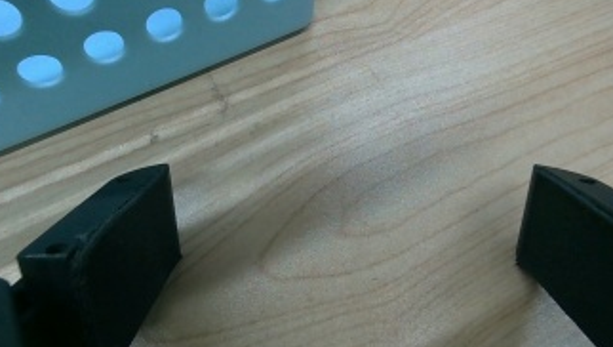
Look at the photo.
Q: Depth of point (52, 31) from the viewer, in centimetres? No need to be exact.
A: Its depth is about 9 cm.
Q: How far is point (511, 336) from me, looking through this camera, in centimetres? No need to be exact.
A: The depth is 9 cm.
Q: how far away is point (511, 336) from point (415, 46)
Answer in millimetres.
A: ~85 mm
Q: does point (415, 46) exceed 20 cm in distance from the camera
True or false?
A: False
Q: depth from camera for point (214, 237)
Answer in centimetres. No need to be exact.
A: It's roughly 10 cm from the lens.
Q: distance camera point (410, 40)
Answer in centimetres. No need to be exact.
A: Depth: 13 cm.
